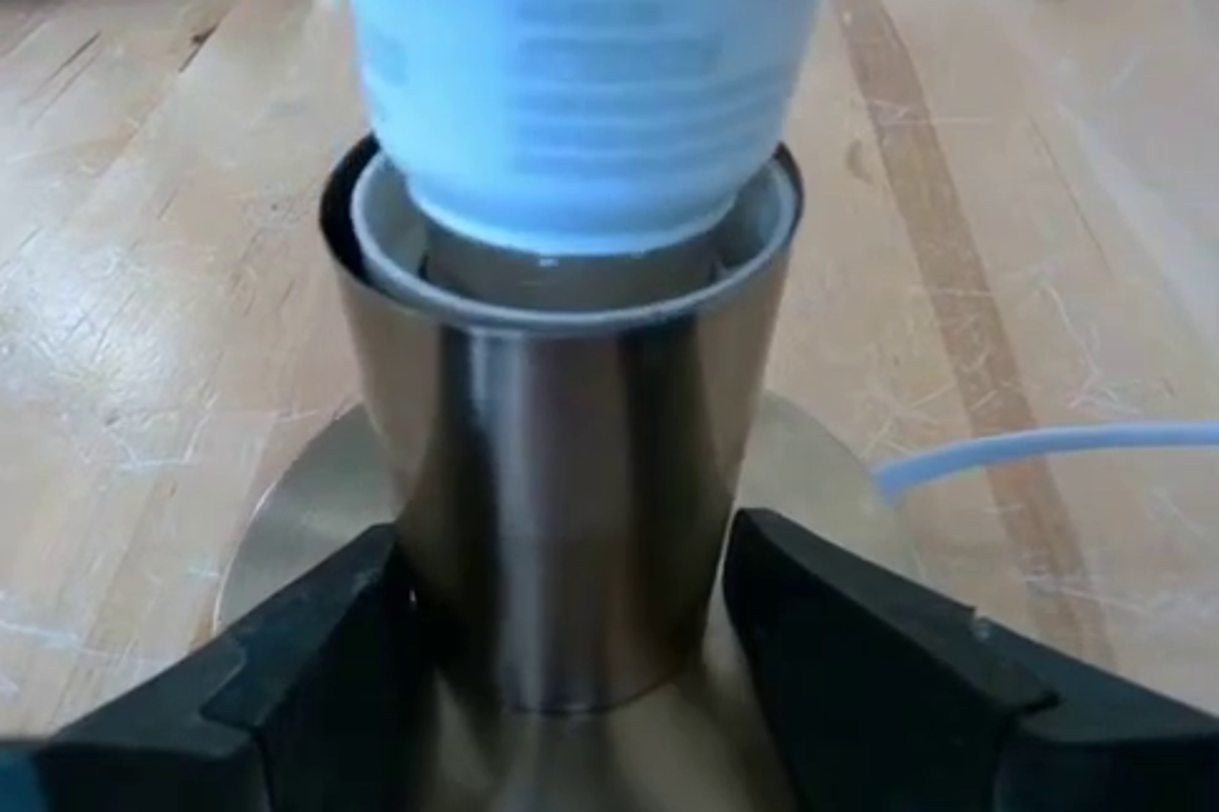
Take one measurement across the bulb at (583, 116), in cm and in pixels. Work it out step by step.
Physical size ~ 3.1 cm
Opposite edges: (370, 116), (785, 116)
Size in the image = 785 - 370 = 415 px
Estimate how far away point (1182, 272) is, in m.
0.15
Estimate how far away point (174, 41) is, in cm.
28.6
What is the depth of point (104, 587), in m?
0.13
